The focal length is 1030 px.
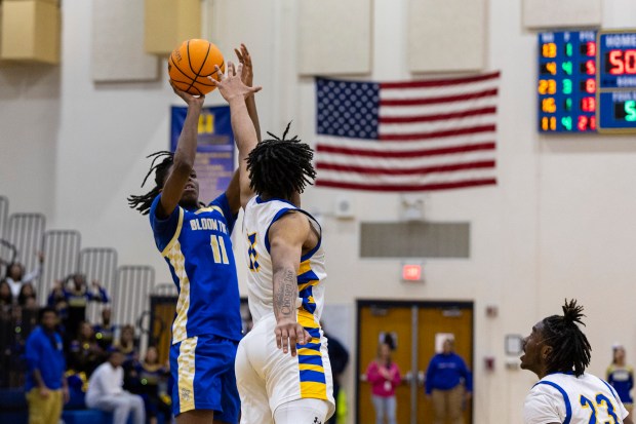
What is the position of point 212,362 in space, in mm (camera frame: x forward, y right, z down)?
(5289, -542, 777)

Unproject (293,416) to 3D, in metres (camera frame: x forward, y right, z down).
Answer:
(4.25, -0.10, 0.85)

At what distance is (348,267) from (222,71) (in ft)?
37.9

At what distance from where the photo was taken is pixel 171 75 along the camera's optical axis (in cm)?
578

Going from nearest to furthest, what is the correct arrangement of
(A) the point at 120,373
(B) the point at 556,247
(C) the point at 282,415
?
1. (C) the point at 282,415
2. (A) the point at 120,373
3. (B) the point at 556,247

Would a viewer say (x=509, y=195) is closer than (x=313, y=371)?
No

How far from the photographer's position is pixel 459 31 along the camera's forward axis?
54.8 feet

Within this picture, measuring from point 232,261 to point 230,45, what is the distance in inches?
483

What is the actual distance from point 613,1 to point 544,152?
2.59 metres

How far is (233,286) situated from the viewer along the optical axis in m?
5.46

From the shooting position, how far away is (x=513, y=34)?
54.4ft

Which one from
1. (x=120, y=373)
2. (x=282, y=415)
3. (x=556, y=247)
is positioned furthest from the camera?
(x=556, y=247)

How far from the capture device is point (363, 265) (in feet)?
56.2

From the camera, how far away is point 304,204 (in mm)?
17344

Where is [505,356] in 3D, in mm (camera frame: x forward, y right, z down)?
(16453, 3001, 2318)

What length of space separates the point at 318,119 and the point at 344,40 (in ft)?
4.56

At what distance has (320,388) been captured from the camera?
432cm

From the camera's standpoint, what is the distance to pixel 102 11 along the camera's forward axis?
18344 mm

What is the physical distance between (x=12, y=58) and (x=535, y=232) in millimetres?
9489

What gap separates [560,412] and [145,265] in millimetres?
13961

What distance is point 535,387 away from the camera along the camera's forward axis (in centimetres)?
457

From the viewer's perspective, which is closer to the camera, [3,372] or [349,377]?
[3,372]

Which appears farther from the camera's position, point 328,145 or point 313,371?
point 328,145
